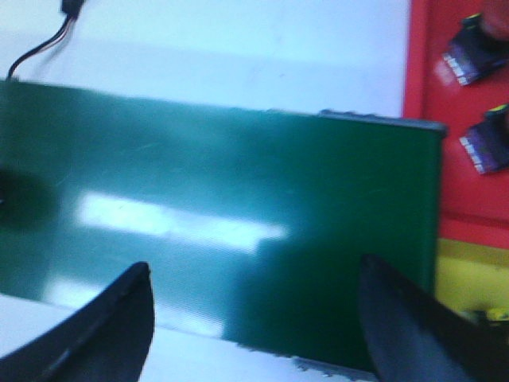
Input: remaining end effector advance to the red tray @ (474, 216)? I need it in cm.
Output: 16.1
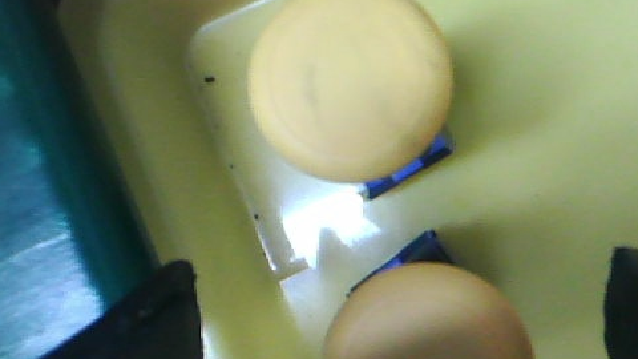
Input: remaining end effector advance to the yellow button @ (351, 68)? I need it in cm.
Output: 1.5
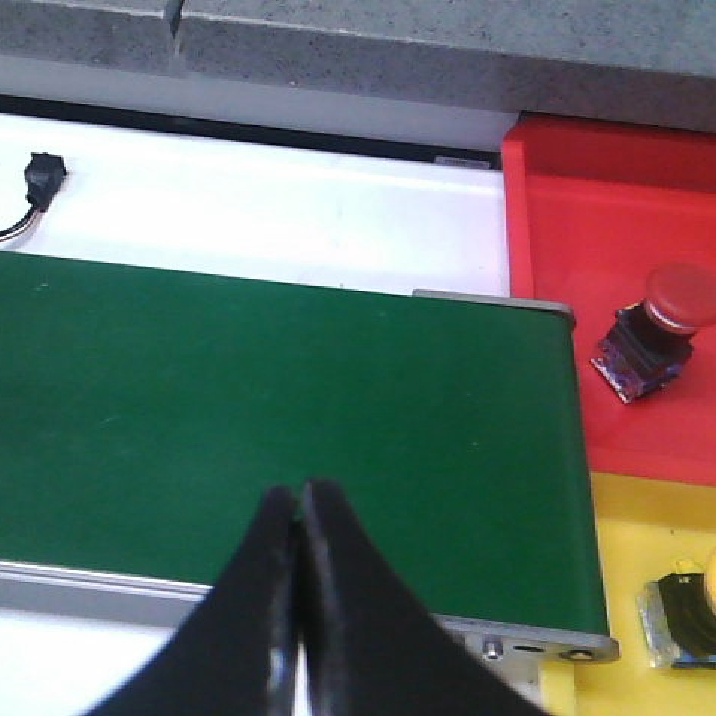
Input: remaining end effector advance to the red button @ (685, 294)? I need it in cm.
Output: 22.7
